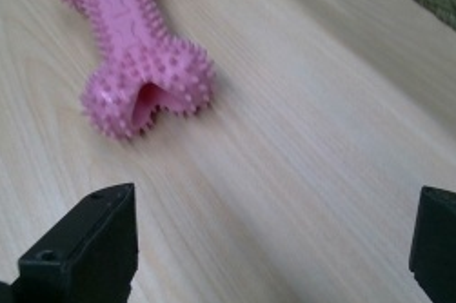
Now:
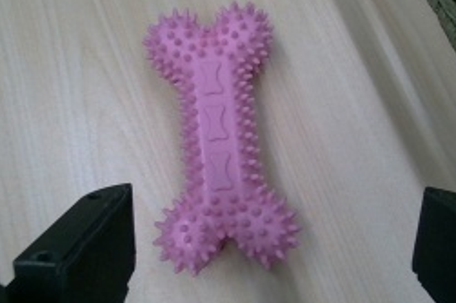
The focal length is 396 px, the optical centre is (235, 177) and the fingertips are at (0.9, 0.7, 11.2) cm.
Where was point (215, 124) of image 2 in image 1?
[115, 4]
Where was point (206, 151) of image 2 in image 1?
[112, 26]
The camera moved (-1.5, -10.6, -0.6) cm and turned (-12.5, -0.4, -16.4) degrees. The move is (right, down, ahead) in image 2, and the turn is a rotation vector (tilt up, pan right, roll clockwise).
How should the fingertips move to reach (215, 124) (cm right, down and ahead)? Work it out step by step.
Match in image 1: (115, 4)
Lens distortion: small
Corrected for the turn = (115, 4) rotated by (12.5, 0.4, 16.4) degrees = (176, -143)
Parallax in y = -143 - 124 = -267 px
Pixels from centre = -143 - 177 = -320 px
Depth = (focal length * move down - pixels from centre * move ahead) / parallax = (396 * (-10.6) - (-320) * (-0.6)) / (-267) = (-4197.6 - 192) / (-267) = -4389.6 / (-267) = 16.4 cm
Right of the camera = (x - centre x) * depth / focal length = (215 - 235) * 16.4 / 396 = -0.8 cm
Down from the camera = (y - centre y) * depth / focal length = (124 - 177) * 16.4 / 396 = -2.2 cm
From the fingertips = (right, down, depth) - fingertips = (-0.8, -2.2, 16.4) - (0.9, 0.7, 11.2) = (-1.7, -2.9, 5.2) cm
Between the fingers? no
